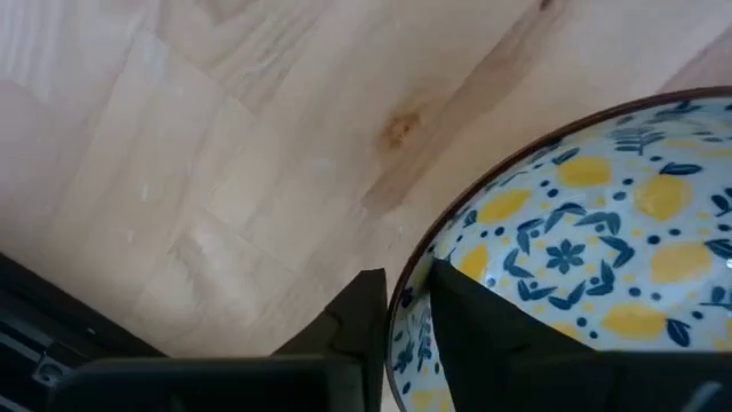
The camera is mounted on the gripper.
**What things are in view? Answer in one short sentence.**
A patterned bowl on a wooden surface, with black gripper parts at the bottom edge.

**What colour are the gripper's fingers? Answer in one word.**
Black

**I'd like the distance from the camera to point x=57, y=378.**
Approximately 154 mm.

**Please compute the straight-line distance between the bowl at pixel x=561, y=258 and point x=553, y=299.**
It comes to 15 mm.

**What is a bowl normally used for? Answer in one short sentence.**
It is normally used to hold or serve food.

